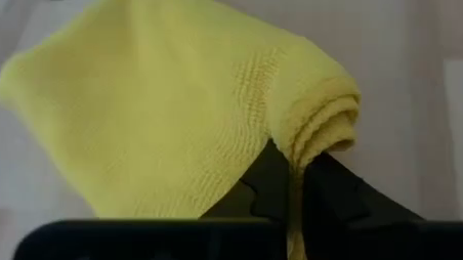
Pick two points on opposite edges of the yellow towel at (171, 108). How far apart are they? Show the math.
Real size ≈ 12.1 cm
Endpoints: (69, 182), (281, 29)
Apparent size = sqrt((281 - 69)^2 + (182 - 29)^2) = 261 px
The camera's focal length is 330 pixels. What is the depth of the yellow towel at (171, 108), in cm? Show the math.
Depth = focal length * real size / apparent size = 330 * 12.1 / 261 = 15.3 cm
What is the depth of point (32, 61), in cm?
17.1
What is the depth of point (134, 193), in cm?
14.4
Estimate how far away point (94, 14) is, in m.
0.180
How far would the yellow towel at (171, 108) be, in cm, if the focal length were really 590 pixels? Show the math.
Depth = focal length * real size / apparent size = 590 * 12.1 / 261 = 27.4 cm
